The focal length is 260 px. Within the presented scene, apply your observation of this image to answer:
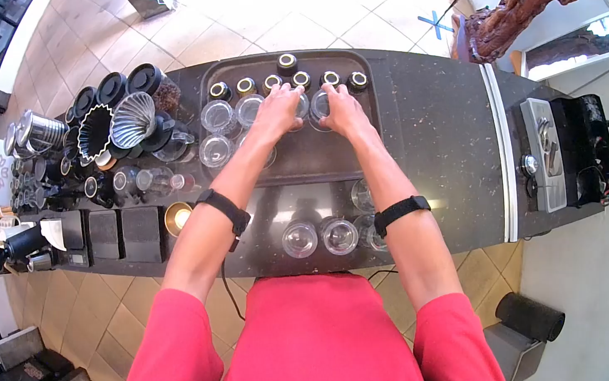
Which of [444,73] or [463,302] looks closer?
[463,302]

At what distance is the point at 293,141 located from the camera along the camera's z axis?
2.115ft

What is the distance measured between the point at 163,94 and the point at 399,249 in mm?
690

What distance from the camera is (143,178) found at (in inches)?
21.20

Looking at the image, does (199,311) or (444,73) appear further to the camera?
(444,73)

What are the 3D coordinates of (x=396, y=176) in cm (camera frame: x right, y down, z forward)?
(13.4, -2.2, 35.8)

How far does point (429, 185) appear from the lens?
2.124 feet

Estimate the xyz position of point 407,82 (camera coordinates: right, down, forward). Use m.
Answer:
(0.302, -0.320, 0.667)

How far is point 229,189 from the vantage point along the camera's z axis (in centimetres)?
34.2

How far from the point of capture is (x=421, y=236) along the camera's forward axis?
0.29 m

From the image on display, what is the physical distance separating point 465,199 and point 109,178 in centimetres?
108.3

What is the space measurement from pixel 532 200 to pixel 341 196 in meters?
0.75

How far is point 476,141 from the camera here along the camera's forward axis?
0.67 metres

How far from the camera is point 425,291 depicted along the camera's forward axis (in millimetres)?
270

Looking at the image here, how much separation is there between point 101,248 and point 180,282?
58.9 cm

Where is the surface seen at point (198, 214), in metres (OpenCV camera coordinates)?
(-0.135, 0.030, 0.306)

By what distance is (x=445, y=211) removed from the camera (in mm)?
647

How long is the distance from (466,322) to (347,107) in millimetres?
391

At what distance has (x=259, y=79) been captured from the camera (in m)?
0.62

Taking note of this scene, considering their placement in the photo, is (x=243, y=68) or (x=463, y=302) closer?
(x=463, y=302)

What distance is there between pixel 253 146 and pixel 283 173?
0.842 ft
